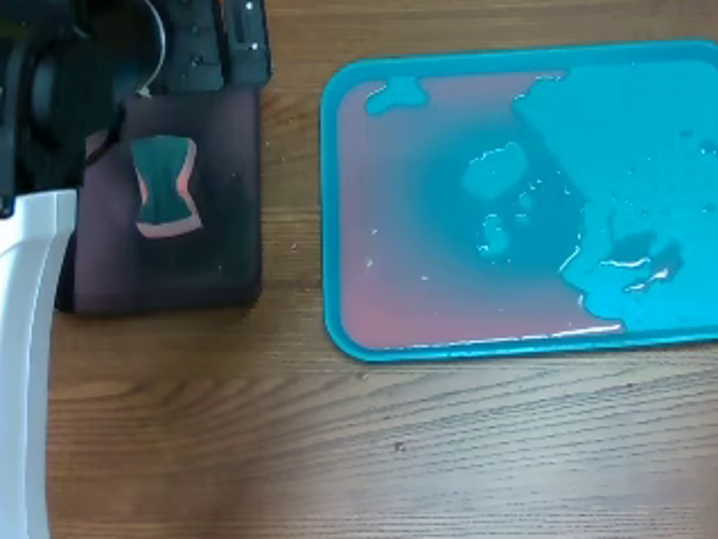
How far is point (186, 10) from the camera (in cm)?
52.2
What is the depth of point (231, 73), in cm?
55.3
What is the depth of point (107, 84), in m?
0.404
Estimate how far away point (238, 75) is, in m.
0.553
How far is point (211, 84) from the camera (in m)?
0.534
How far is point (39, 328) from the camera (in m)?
0.396
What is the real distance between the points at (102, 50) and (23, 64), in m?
0.048
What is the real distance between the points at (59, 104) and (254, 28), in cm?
19.4
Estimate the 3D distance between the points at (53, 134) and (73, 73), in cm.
2.4
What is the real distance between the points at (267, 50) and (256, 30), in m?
0.012
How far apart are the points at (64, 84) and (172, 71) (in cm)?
16.7
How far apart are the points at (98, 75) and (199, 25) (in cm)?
13.7
